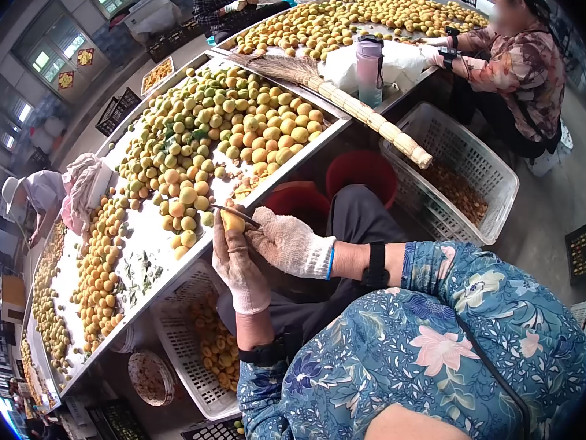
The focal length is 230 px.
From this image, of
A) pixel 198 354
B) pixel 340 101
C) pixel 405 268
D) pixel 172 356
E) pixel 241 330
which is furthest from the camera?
pixel 198 354

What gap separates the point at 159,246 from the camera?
61.4cm

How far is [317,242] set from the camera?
31.1 cm

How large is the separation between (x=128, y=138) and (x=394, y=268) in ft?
4.093

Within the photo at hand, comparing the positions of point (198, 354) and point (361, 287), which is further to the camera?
point (198, 354)

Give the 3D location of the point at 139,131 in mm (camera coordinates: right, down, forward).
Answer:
(-751, -435, 863)

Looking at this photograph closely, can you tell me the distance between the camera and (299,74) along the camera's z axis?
59.9 centimetres

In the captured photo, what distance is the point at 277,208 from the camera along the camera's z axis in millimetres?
879

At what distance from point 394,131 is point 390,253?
0.326 metres

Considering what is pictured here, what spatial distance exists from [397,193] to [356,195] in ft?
1.480

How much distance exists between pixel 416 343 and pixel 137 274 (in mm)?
772

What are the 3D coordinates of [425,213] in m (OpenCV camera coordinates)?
(0.511, -0.024, 0.768)

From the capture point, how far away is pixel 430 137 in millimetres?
843

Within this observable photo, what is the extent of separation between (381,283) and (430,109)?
820mm

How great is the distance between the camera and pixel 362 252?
0.293 m

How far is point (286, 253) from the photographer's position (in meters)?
0.291

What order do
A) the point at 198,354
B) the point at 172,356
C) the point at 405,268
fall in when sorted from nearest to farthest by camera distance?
the point at 405,268 < the point at 172,356 < the point at 198,354

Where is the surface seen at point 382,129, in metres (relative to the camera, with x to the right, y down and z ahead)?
(0.214, -0.213, 0.480)

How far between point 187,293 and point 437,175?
1191mm

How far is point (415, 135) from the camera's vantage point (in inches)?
35.74

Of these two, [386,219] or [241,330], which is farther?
[386,219]

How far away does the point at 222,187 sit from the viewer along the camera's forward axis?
627mm

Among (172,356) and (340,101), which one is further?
(172,356)
